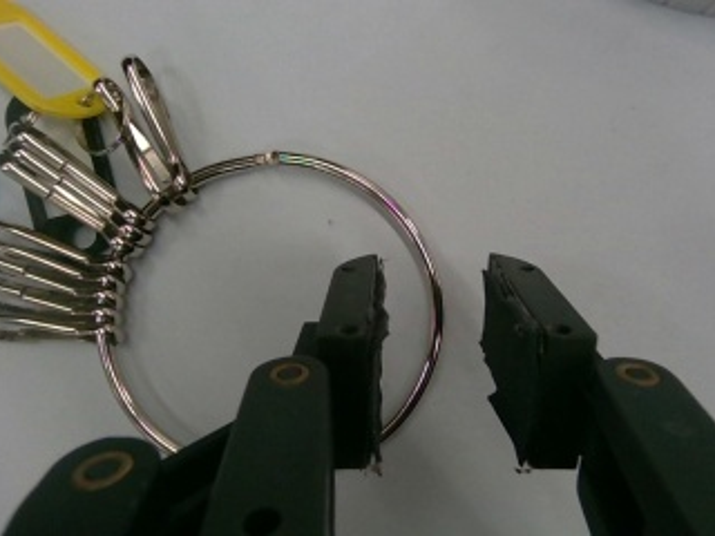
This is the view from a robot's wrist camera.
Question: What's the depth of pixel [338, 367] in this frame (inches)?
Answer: 2.8in

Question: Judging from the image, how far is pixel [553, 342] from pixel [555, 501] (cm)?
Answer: 8.0cm

